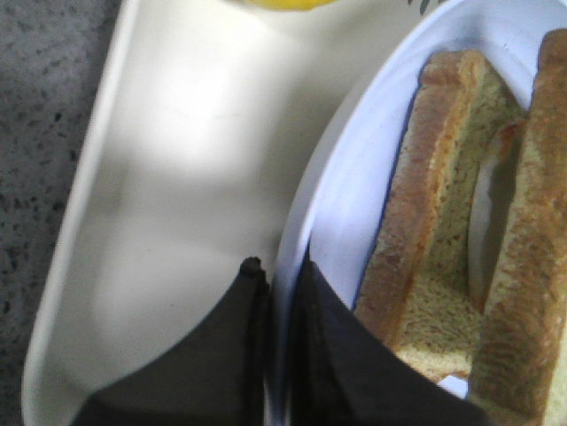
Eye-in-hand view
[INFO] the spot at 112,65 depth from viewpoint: 11.1 cm.
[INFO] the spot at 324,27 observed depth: 17.1 cm.
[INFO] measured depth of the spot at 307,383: 7.8 cm.
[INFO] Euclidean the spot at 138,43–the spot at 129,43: 0.3 cm.
